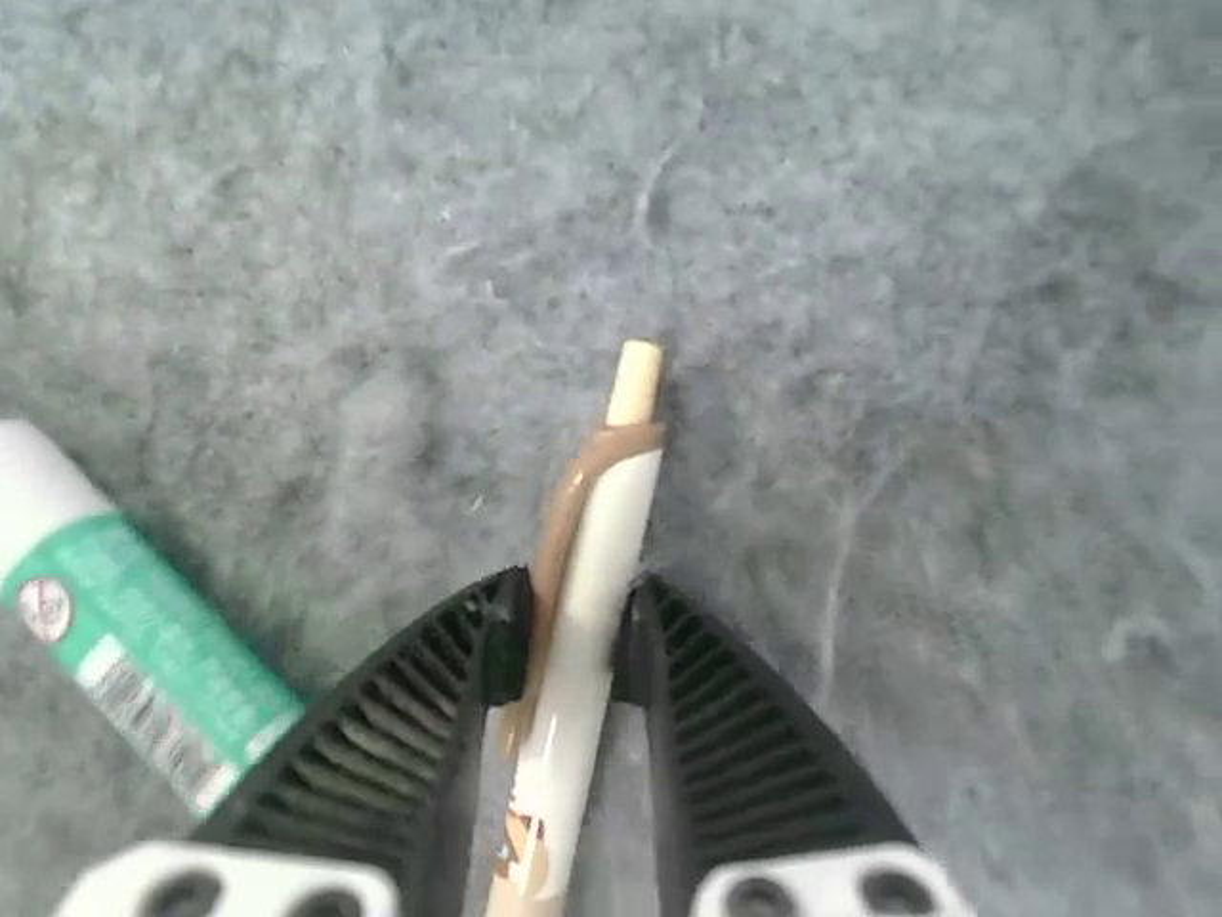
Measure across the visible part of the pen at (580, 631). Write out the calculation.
True span ≈ 1.2 cm
Endpoints: (534, 621), (615, 639)
Span in the image = √((615 - 534)² + (639 - 621)²) = 83 px
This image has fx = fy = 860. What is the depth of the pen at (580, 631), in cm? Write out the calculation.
Depth = focal length × true span / span in the image = 860 × 1.2 / 83 = 12.4 cm
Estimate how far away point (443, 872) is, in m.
0.088
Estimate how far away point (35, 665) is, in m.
0.146
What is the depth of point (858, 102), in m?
0.119
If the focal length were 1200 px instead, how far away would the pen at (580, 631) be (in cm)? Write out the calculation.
Depth = focal length × true span / span in the image = 1200 × 1.2 / 83 = 17.3 cm
